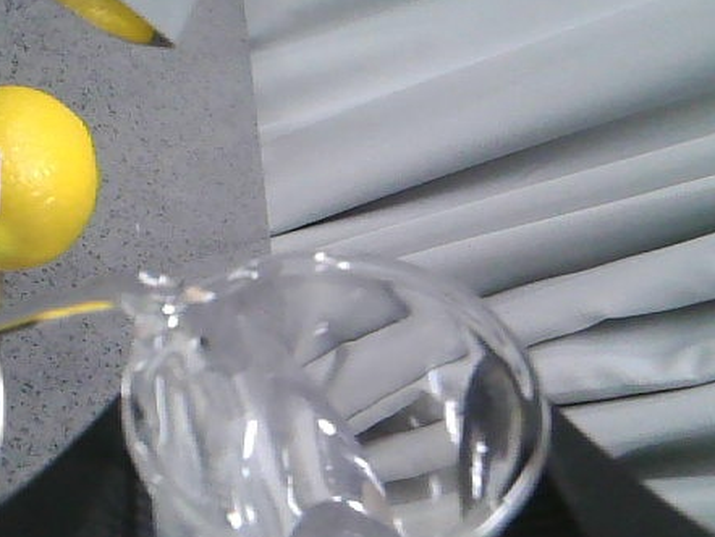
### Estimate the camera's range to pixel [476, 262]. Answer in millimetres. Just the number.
601

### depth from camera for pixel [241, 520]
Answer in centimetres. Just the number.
11.6

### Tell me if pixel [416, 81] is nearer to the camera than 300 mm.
no

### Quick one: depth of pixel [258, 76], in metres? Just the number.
0.735

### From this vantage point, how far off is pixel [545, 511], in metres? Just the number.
0.088

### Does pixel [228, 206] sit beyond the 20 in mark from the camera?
yes

